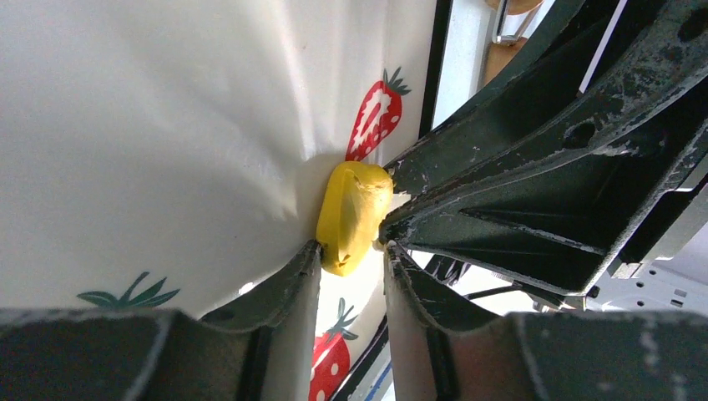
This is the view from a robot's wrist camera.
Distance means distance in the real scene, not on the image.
**Question:** how far apart the point at (117, 121) and the point at (276, 49)
**Answer:** 4.4 cm

**Question:** Which one is farther, camera-wise: the point at (336, 381) or the point at (203, 302)?
**Answer:** The point at (336, 381)

**Question:** I'd like to know the distance between the point at (203, 302) and the point at (376, 174).
**Answer:** 8.0 cm

**Question:** What distance separates the point at (376, 174) from the camera?
**Answer:** 15.0 cm

**Question:** How distant is the point at (377, 318) from the point at (61, 246)?
**Answer:** 20.7 cm

**Question:** Need to know if the point at (276, 49) is further from the camera than the point at (61, 246).
**Answer:** Yes

**Question:** Depth of the point at (377, 318) from the viewer?
**Answer:** 25.1 cm

**Question:** What's the camera's distance to the point at (117, 121)?
**Answer:** 7.1 cm

